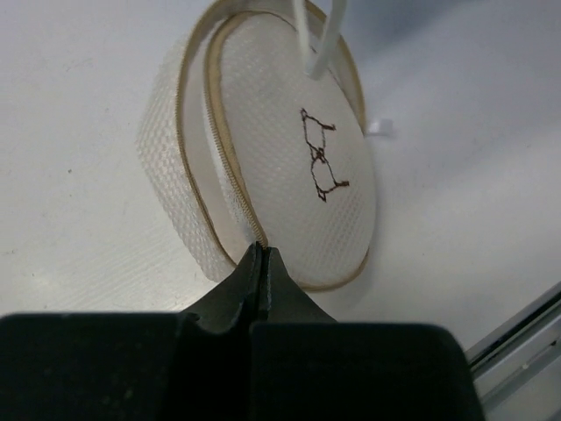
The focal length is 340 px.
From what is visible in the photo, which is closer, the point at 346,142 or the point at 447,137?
the point at 346,142

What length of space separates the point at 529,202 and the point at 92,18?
43.6cm

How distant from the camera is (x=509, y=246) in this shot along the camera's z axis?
25.5cm

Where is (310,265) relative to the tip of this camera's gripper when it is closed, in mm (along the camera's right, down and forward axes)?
(24, 12, 48)

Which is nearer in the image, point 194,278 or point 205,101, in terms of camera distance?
point 205,101

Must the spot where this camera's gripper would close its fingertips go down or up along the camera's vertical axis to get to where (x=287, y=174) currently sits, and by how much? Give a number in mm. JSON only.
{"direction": "up", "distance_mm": 39}

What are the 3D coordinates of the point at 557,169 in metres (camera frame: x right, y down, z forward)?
(0.226, -0.035, 0.275)

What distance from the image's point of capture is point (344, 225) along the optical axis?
0.731 ft

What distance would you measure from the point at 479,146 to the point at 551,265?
0.10 metres

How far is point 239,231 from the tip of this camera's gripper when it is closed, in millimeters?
22

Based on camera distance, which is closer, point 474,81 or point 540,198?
point 540,198

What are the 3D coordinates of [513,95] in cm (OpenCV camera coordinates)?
(20.7, -10.4, 29.9)

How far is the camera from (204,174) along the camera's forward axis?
16.8cm

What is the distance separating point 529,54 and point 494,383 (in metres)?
0.29

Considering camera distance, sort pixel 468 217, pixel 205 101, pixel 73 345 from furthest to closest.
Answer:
1. pixel 468 217
2. pixel 205 101
3. pixel 73 345

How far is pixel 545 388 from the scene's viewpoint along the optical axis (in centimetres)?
22.3

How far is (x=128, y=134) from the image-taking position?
0.30m

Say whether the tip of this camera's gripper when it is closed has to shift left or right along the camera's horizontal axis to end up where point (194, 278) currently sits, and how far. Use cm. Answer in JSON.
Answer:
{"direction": "left", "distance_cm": 5.6}

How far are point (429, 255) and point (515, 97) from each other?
0.558 ft

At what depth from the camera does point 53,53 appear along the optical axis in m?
0.33

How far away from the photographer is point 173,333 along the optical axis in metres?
0.04

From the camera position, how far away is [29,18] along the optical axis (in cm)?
34.7

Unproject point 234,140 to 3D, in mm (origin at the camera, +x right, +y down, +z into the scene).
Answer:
(-22, -36, 169)

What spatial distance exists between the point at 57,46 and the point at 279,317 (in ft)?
1.27

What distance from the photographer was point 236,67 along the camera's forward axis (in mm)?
176

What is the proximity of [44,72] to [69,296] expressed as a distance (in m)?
0.22

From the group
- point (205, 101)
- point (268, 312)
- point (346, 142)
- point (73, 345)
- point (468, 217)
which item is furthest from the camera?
point (468, 217)
